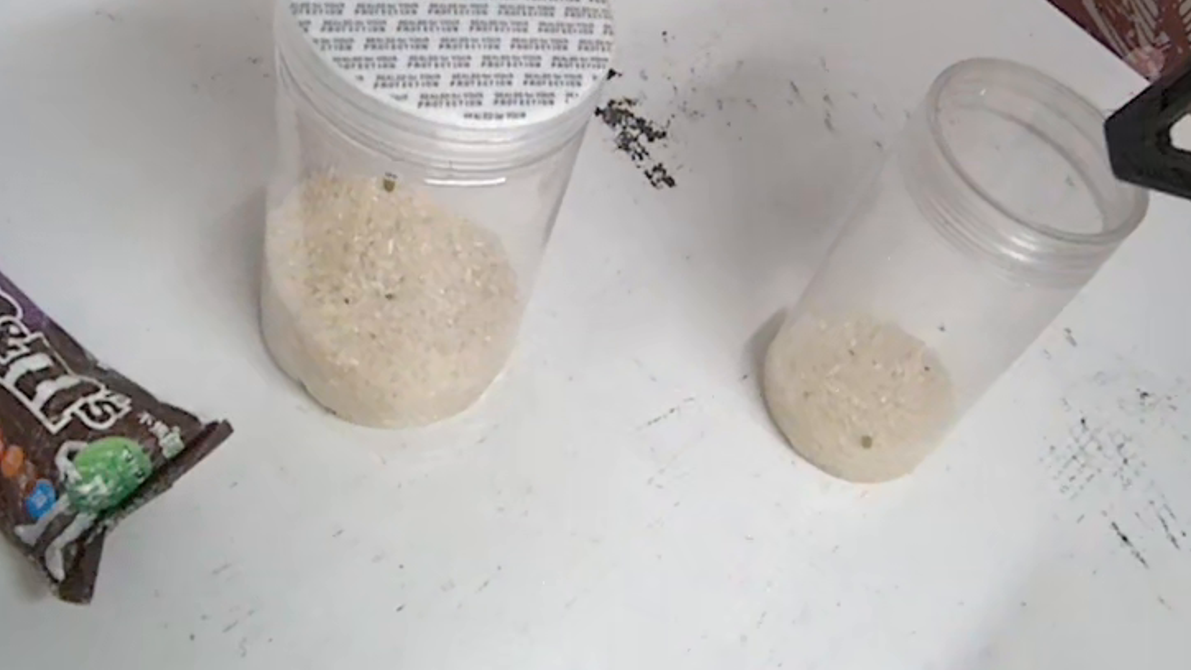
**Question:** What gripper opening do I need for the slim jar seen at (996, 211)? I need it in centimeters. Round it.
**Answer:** 6cm

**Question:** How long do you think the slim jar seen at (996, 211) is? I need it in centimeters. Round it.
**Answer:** 13cm

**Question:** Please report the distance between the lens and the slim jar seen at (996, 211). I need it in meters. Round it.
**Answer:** 0.28m

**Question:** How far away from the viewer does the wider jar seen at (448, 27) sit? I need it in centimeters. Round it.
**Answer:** 26cm

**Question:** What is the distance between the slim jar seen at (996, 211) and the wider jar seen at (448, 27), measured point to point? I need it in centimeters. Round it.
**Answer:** 14cm

